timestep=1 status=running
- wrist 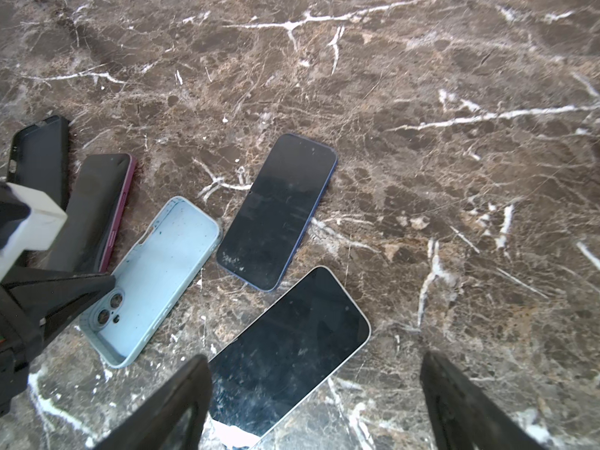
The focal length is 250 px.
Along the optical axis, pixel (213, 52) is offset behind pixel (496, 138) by 0.12 m.
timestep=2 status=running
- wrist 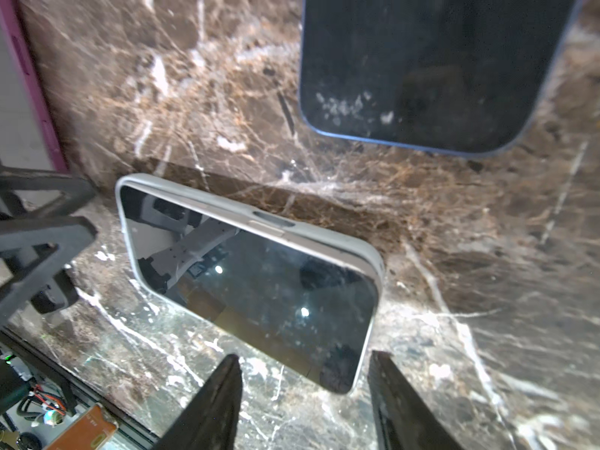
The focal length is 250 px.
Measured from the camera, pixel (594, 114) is 0.07 m away.
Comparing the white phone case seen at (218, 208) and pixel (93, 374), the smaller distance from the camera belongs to the white phone case seen at (218, 208).
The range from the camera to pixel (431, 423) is 0.06 m.
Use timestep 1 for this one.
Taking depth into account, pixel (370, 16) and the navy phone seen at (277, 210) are 0.26 m apart.
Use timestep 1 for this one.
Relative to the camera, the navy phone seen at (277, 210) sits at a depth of 0.25 m.
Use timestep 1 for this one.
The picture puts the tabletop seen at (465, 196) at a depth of 0.22 m.
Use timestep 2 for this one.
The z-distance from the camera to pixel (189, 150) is 0.13 m.
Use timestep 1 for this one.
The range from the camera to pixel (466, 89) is 0.25 m.
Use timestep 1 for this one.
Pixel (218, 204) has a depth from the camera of 0.28 m.
